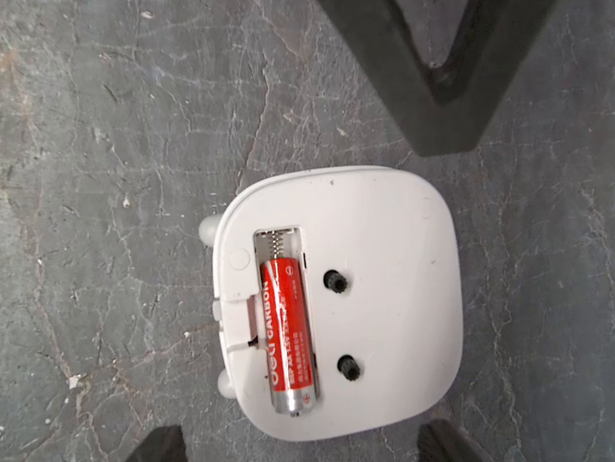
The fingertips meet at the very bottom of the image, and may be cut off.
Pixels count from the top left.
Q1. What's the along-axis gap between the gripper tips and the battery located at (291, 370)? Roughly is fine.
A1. roughly 4 cm

